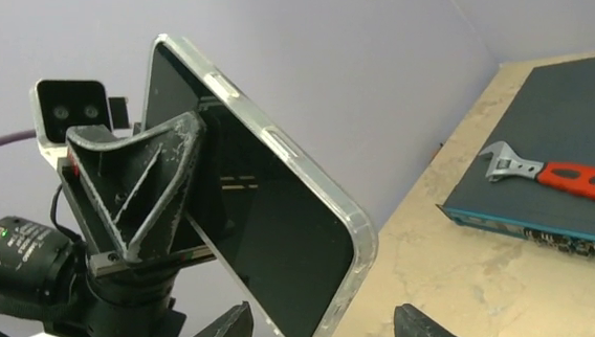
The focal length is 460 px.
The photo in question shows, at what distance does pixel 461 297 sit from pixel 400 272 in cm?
14.4

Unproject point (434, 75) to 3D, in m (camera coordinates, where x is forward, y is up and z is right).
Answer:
(0.878, 0.178, 0.266)

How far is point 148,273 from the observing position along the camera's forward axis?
27.6 cm

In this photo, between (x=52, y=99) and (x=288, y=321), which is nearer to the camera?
(x=288, y=321)

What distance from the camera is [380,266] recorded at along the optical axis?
77.3 cm

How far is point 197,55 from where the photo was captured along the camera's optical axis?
207 mm

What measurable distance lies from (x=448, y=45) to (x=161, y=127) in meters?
0.781

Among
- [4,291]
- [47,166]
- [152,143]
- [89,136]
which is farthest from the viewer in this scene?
[47,166]

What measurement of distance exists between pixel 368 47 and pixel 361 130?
14.7 centimetres

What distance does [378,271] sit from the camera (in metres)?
0.767

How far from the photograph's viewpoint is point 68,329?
13.08 inches

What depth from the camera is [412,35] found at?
0.853 m

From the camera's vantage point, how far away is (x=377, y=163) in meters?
0.857

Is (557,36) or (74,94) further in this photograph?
(557,36)

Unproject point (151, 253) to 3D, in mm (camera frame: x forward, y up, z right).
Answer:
(232, -43, -73)

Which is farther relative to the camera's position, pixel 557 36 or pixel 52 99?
pixel 557 36

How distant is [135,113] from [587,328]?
661 mm

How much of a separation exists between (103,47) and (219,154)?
577mm

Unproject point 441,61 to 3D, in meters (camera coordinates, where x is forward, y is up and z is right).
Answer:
(0.880, 0.207, 0.281)

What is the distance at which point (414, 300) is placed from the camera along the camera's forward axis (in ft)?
2.145

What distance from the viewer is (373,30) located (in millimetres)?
828

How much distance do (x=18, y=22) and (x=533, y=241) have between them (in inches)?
29.28

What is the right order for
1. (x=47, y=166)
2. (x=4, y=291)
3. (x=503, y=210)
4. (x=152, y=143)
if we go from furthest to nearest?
(x=47, y=166)
(x=503, y=210)
(x=4, y=291)
(x=152, y=143)
